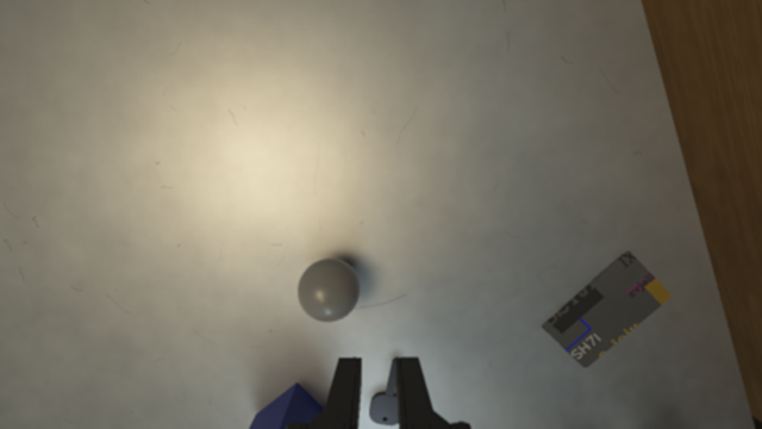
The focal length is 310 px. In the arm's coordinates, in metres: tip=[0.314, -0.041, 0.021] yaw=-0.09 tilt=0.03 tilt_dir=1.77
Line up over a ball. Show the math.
Ball: pixel (329, 290)
Where the gripper would land: (379, 296)
Offset right in the image: about -0.031 m
Offset up in the image: about 0.023 m
Image right, in the arm's axes = (cos(yaw), sin(yaw)) = (cos(-0.09), sin(-0.09)) = (0.996, -0.090)
Image up, in the arm's axes = (-sin(yaw), cos(yaw)) = (0.090, 0.996)
Move = offset right * image right + offset up * image up = -0.031 * (0.996, -0.090) + 0.023 * (0.090, 0.996) = (-0.029, 0.026) m
New position = tip + move = (0.314, -0.041) + (-0.029, 0.026) = (0.285, -0.015) m
Distance to move = sqrt((-0.029)^2 + 0.026^2) = 0.039 m
Lined up before the move (within 0.02 m)? 0.039 >= 0.02, so no
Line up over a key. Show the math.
Key: pixel (385, 402)
Where the gripper would land: (379, 296)
Offset right in the image: about 0.005 m
Offset up in the image: about -0.090 m
Image right, in the arm's axes = (cos(yaw), sin(yaw)) = (cos(-0.09), sin(-0.09)) = (0.996, -0.090)
Image up, in the arm's axes = (-sin(yaw), cos(yaw)) = (0.090, 0.996)
Move = offset right * image right + offset up * image up = 0.005 * (0.996, -0.090) + (-0.090) * (0.090, 0.996) = (-0.003, -0.090) m
New position = tip + move = (0.314, -0.041) + (-0.003, -0.090) = (0.311, -0.131) m
Distance to move = sqrt((-0.003)^2 + (-0.090)^2) = 0.090 m
Lined up before the move (within 0.02 m)? 0.090 >= 0.02, so no
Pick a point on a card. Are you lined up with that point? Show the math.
Card: pixel (606, 310)
Where the gripper would land: (379, 296)
Offset right in the image: about 0.176 m
Offset up in the image: about -0.010 m
Image right, in the arm's axes = (cos(yaw), sin(yaw)) = (cos(-0.09), sin(-0.09)) = (0.996, -0.090)
Image up, in the arm's axes = (-sin(yaw), cos(yaw)) = (0.090, 0.996)
Move = offset right * image right + offset up * image up = 0.176 * (0.996, -0.090) + (-0.010) * (0.090, 0.996) = (0.174, -0.026) m
New position = tip + move = (0.314, -0.041) + (0.174, -0.026) = (0.488, -0.067) m
Distance to move = sqrt(0.174^2 + (-0.026)^2) = 0.176 m
Lined up (within 0.02 m)? 0.176 >= 0.02, so no
